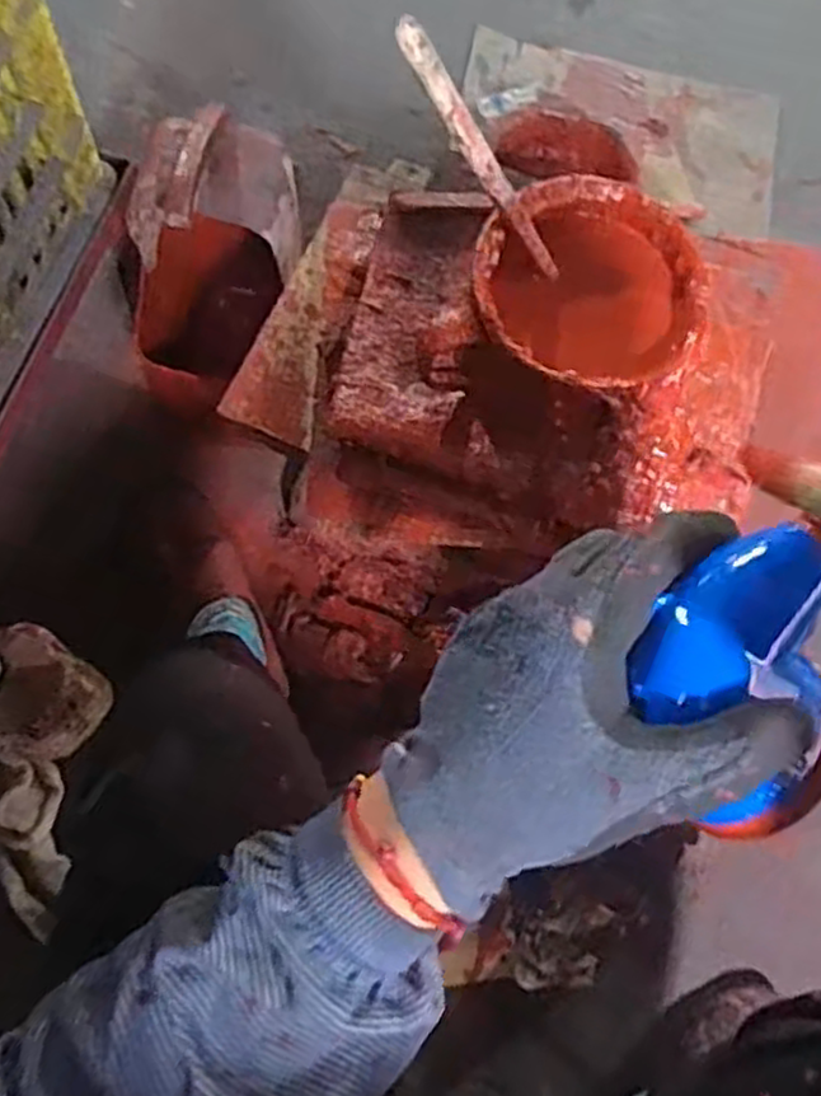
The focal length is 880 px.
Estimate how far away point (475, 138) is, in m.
0.501
